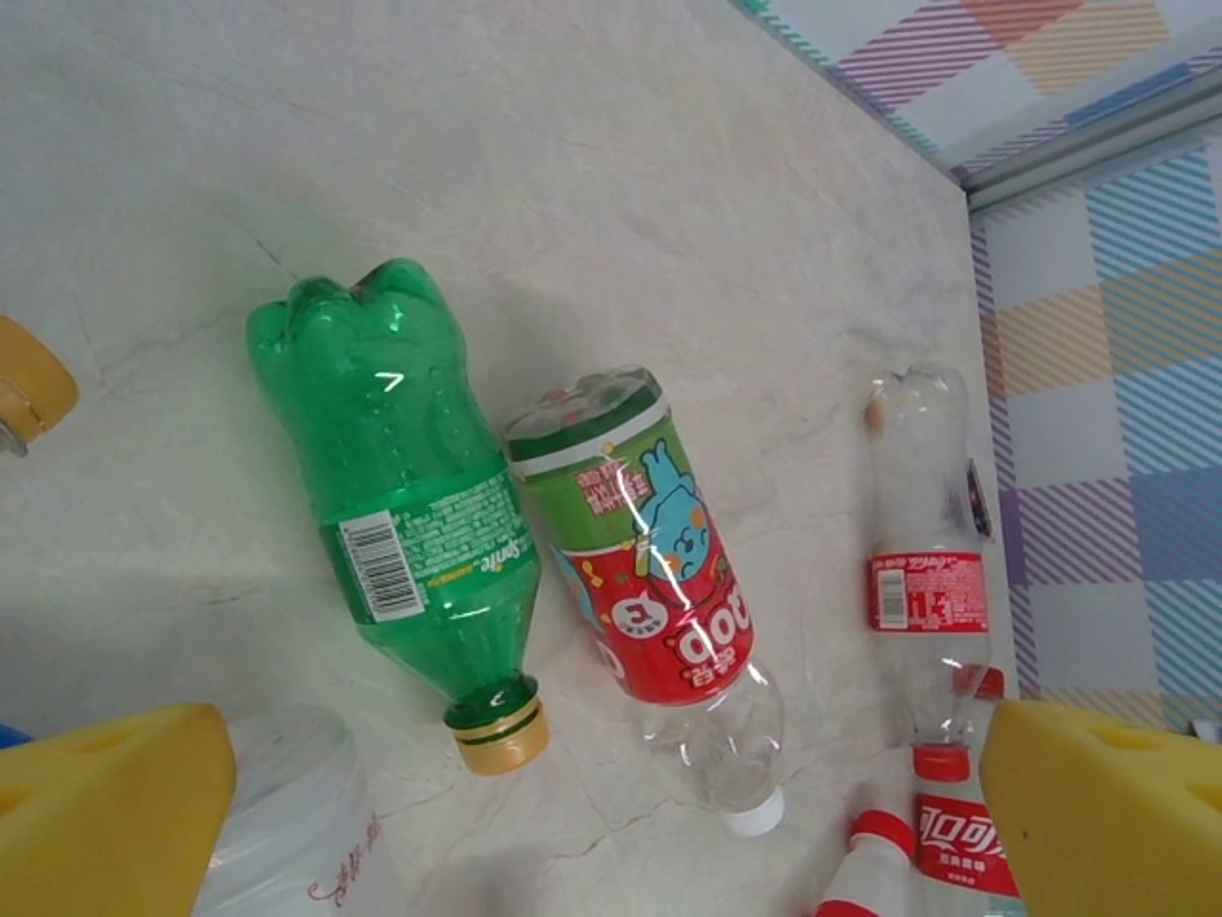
Prompt: Can you confirm whether the green bottle at pixel <392, 478> is wider than 0.032 metres?
Response: yes

Prompt: The cartoon-labelled bottle at pixel <650, 574> is the destination. Which way should the green bottle at pixel <392, 478> be pushed: left or right?
Response: right

